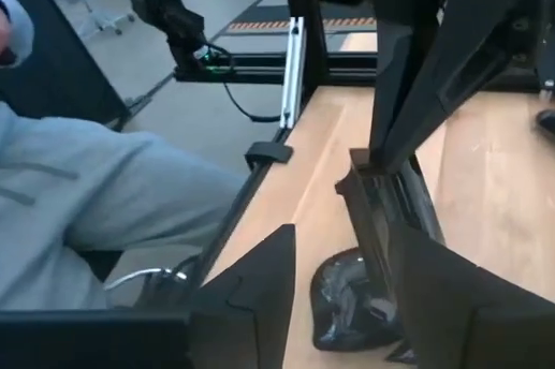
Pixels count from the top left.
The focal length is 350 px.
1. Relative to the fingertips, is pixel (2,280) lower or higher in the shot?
Lower.
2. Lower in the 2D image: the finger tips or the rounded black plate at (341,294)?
The rounded black plate at (341,294).
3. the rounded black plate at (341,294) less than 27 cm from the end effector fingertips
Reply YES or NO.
YES.
